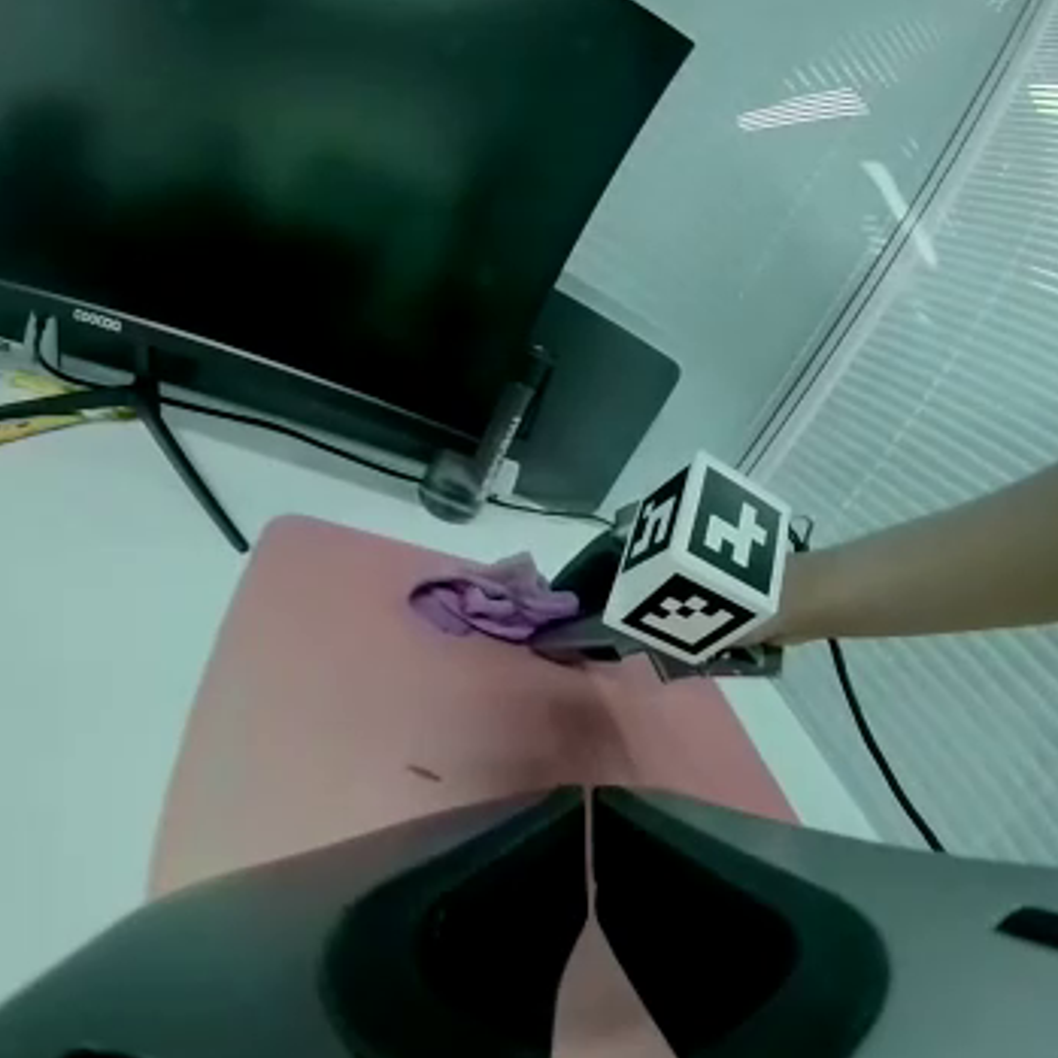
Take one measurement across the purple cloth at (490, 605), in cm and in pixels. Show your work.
True size ≈ 9.8 cm
Edge pixels: (430, 621), (554, 590)
Size in the image = √((554 − 430)² + (621 − 590)²) = 128 px
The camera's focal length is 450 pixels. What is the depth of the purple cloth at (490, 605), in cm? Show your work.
Depth = focal length × true size / size in the image = 450 × 9.8 / 128 = 34.5 cm
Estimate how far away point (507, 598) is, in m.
0.33
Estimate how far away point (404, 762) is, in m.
0.23
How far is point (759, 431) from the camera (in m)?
0.69
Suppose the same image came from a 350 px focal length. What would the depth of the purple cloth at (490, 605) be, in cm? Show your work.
Depth = focal length × true size / size in the image = 350 × 9.8 / 128 = 26.8 cm
